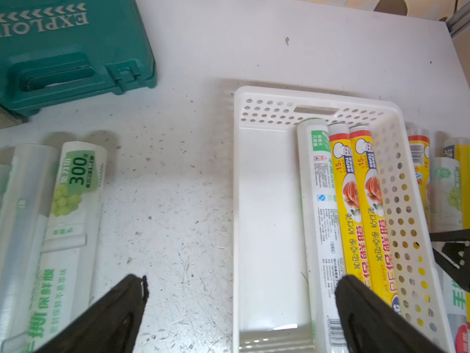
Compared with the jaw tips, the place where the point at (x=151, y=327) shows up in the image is lower.
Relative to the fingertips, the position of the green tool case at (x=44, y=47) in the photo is higher.
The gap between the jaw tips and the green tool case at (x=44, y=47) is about 14.1 inches.
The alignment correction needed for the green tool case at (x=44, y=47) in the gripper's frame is 9.9 inches left and 4.0 inches up.
